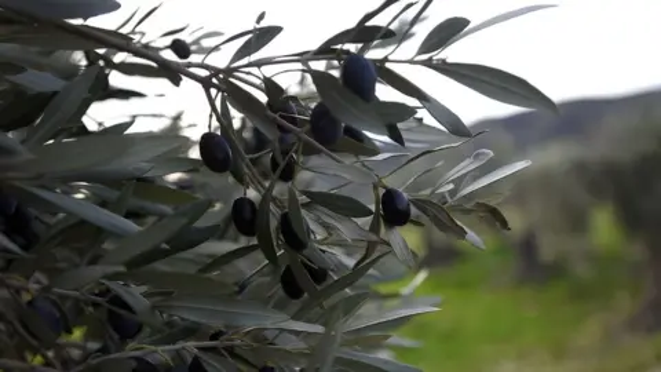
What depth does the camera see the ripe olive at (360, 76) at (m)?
roughly 0.505 m
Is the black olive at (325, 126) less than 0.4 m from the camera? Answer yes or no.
no
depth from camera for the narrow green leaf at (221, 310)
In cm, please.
roughly 55.8 cm
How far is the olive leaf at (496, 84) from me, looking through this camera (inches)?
roughly 22.1 in
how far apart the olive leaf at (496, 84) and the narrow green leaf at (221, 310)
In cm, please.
roughly 15.7 cm
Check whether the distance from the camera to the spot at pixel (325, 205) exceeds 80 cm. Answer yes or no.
no
